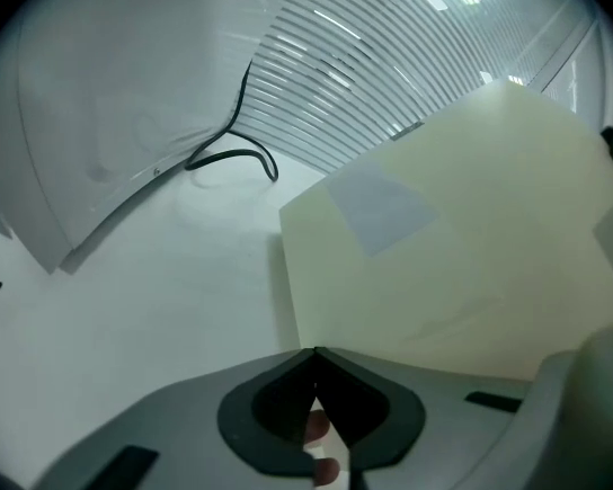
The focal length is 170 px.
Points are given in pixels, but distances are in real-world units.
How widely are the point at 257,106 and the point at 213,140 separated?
20.4 cm

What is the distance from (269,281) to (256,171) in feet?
0.699

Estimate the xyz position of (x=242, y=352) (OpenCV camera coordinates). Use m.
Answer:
(-0.049, 0.080, 0.110)

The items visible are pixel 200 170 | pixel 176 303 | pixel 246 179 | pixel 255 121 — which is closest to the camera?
pixel 176 303

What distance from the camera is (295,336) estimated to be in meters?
0.140

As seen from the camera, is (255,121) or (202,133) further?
(255,121)

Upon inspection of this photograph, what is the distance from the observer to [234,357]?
104 mm

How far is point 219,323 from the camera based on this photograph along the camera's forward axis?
0.375ft

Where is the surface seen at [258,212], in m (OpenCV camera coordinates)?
(-0.063, -0.044, 0.220)

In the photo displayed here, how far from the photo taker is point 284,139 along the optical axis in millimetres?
396

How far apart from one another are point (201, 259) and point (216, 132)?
0.208 m

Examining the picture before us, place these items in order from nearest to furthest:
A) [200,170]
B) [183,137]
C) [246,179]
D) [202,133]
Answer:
1. [183,137]
2. [202,133]
3. [200,170]
4. [246,179]

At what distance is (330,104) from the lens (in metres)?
0.348

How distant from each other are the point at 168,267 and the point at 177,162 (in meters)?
0.133

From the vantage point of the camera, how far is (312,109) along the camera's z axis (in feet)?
1.163

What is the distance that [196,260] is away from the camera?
13.6cm

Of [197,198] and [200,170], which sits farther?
[200,170]

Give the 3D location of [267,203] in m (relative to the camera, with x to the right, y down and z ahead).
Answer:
(-0.056, -0.061, 0.243)

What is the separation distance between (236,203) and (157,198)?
9.3cm

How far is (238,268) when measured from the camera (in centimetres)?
15.4

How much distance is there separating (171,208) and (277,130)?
340 millimetres

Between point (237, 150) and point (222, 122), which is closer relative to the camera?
point (237, 150)

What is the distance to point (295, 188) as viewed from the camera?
12.52 inches
